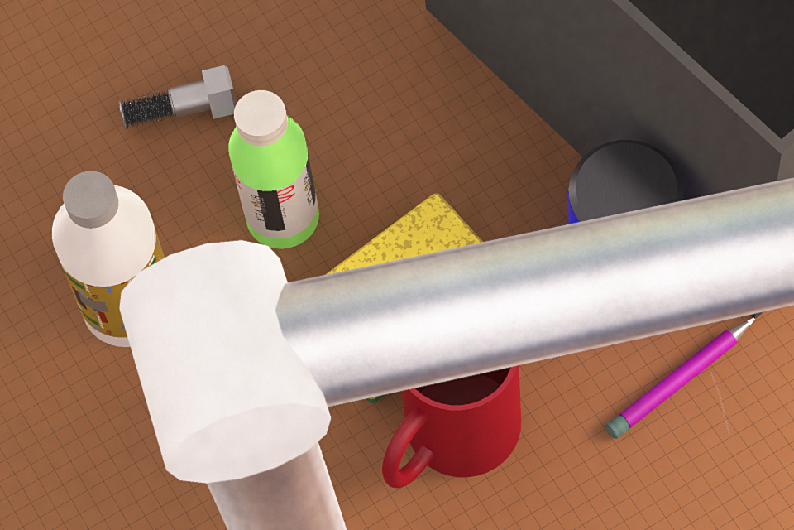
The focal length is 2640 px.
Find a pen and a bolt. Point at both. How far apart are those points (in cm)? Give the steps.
Pen: pixel (676, 380), depth ≈ 158.1 cm
Bolt: pixel (184, 99), depth ≈ 166.5 cm
Gap across the image ≈ 34.7 cm
Depth gap = 166.5 − 158.1 = 8.4 cm
Distance = √(gap across the image² + depth gap²) = √(34.7² + 8.4²) = 35.7 cm
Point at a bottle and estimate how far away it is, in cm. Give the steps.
Pixel: (272, 171)
Edge pixels: (235, 177), (308, 161)
Size in the image = √((308 − 235)² + (177 − 161)²) = 75 px
Actual size ≈ 4.5 cm
Distance = focal length × actual size / size in the image = 2640 × 4.5 / 75 = 158.4 cm
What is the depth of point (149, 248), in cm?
153.7
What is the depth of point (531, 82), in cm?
164.3
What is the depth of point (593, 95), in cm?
157.2
